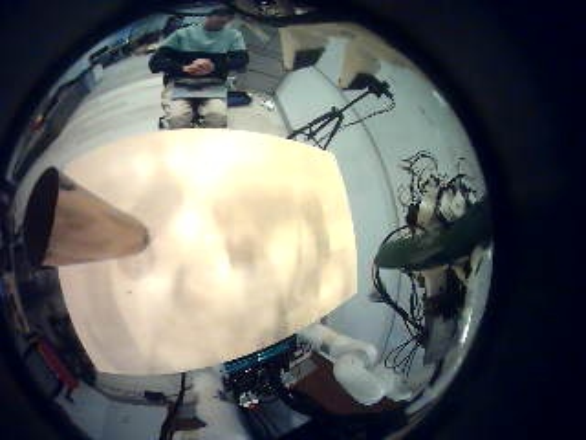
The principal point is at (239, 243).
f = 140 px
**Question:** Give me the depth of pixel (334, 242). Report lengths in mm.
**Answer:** About 531 mm.

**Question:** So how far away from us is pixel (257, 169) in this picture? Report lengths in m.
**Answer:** About 0.417 m.

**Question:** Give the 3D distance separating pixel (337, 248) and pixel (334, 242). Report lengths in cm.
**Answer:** About 3.8 cm.

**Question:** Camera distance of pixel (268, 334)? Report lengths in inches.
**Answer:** About 16.0 in.

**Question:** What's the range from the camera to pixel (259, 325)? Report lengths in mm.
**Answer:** About 396 mm.

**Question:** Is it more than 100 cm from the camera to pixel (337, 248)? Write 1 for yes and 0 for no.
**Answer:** 0

